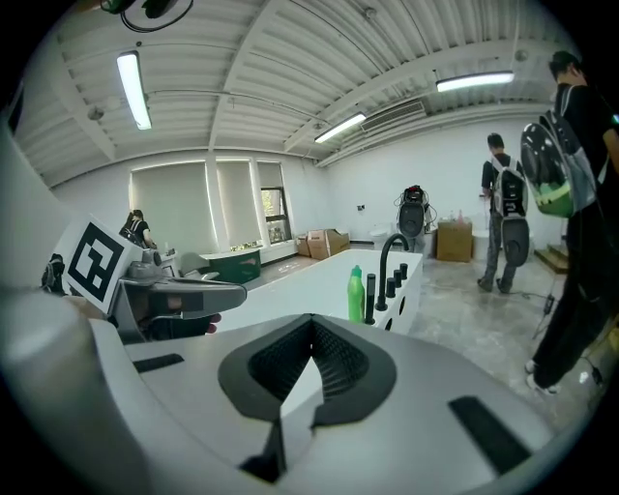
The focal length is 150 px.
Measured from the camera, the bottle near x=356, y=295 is 37.2 cm away.
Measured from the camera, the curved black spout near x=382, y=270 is 48.8 cm away.
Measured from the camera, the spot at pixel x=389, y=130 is 220.9 cm away.
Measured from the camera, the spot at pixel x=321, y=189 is 417.5 cm away.
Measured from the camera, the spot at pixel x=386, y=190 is 308.2 cm away.
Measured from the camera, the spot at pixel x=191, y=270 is 161.7 cm away.
